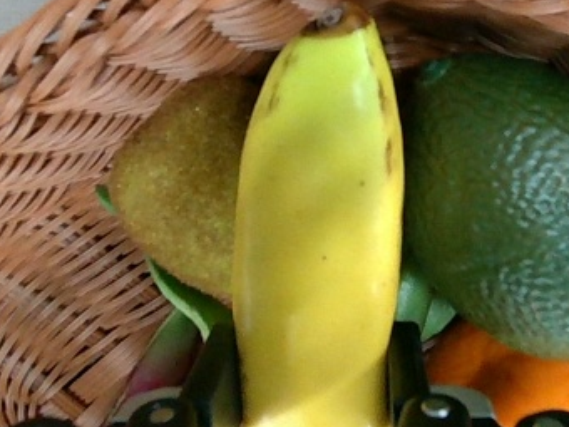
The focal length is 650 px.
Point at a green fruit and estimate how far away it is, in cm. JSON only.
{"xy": [544, 213], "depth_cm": 13.7}
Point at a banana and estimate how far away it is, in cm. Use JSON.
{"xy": [322, 174], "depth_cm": 12.8}
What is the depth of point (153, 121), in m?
0.168
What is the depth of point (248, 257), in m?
0.136
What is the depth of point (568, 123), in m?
0.138
